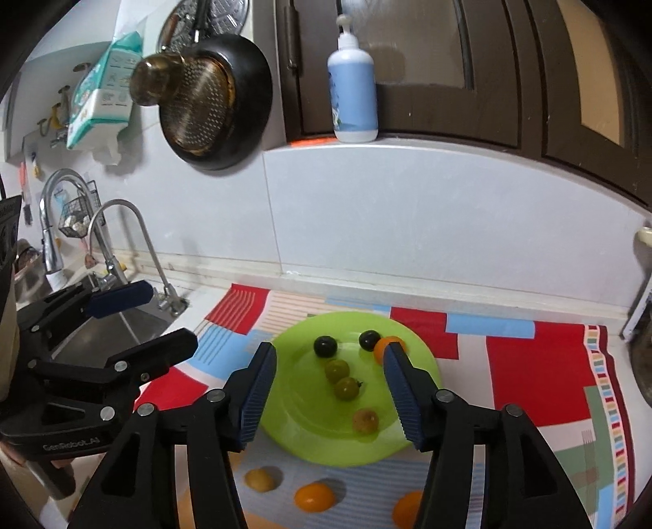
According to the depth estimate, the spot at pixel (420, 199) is 0.289 m from the camera.
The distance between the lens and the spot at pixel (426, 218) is 0.299 m.
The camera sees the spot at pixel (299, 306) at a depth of 0.396 m.
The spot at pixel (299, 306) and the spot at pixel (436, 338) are 0.215 m apart.
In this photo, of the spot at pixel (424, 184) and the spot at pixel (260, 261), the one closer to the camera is the spot at pixel (424, 184).
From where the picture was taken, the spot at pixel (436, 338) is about 0.324 m away.
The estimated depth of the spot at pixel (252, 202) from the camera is 0.364 m.
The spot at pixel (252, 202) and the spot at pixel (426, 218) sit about 0.255 m from each other.
